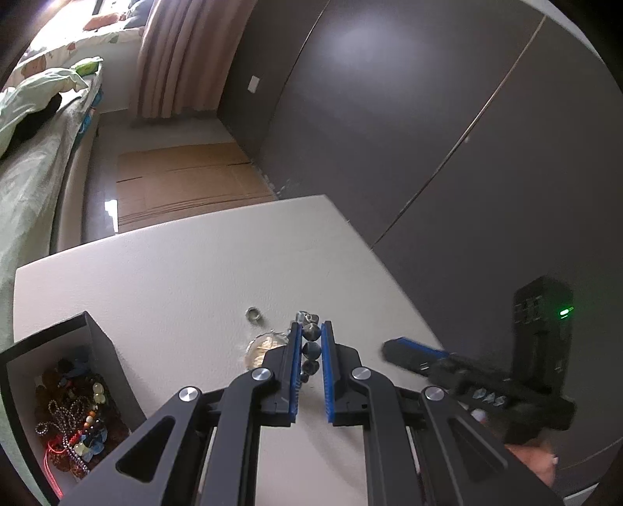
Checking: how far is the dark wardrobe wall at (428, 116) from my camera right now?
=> ~47.2 centimeters
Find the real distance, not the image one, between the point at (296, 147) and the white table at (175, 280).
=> ~83.3 centimeters
